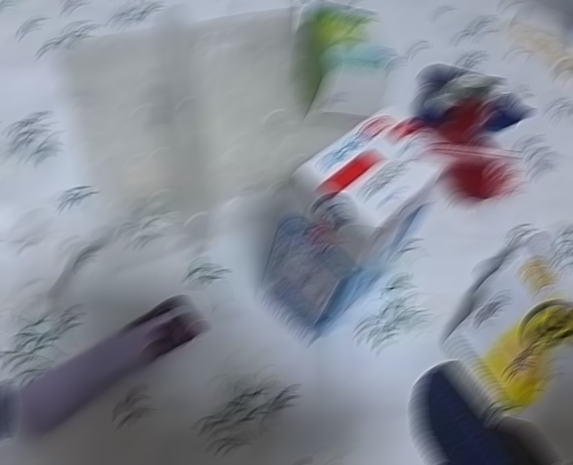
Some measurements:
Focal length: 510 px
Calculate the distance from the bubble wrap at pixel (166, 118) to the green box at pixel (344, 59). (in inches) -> around 5.0in
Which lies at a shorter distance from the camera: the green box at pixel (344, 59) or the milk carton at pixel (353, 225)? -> the milk carton
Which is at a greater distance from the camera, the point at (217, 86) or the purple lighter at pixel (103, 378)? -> the point at (217, 86)
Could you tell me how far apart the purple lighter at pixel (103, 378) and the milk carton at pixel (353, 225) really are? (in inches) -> around 5.8in
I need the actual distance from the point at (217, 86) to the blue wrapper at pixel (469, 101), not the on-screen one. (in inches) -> around 7.6in
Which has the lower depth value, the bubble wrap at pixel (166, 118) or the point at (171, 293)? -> the point at (171, 293)
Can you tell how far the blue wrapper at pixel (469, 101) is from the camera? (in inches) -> around 14.6in
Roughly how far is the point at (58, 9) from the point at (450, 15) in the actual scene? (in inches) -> around 15.9in
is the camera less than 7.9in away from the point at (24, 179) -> no
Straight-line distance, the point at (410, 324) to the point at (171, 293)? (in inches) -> around 5.6in
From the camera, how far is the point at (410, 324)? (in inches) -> around 11.7in
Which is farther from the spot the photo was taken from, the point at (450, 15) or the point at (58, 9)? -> the point at (450, 15)
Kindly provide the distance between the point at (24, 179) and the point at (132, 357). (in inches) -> around 5.3in
